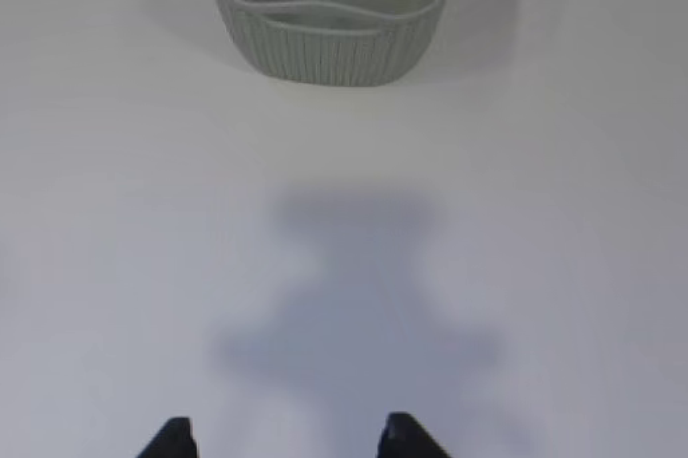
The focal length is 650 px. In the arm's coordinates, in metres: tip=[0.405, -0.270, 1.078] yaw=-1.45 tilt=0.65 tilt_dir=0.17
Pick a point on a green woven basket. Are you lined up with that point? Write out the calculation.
Green woven basket: pixel (348, 43)
Where the gripper would land if lowered vertically: (294, 440)
Gap right in the picture ≈ 0.037 m
Gap up in the picture ≈ 0.241 m
Picture right, in the arm's axes = (cos(yaw), sin(yaw)) = (cos(-1.45), sin(-1.45)) = (0.121, -0.993)
Picture up, in the arm's axes = (-sin(yaw), cos(yaw)) = (0.993, 0.121)
Move = gap right × picture right + gap up × picture up = 0.037 × (0.121, -0.993) + 0.241 × (0.993, 0.121) = (0.244, -0.008) m
New position = tip + move = (0.405, -0.270) + (0.244, -0.008) = (0.649, -0.278) m
Length of the move = √(0.244² + (-0.008)²) = 0.244 m
Lined up (within 0.02 m)? 0.244 ≥ 0.02, so no
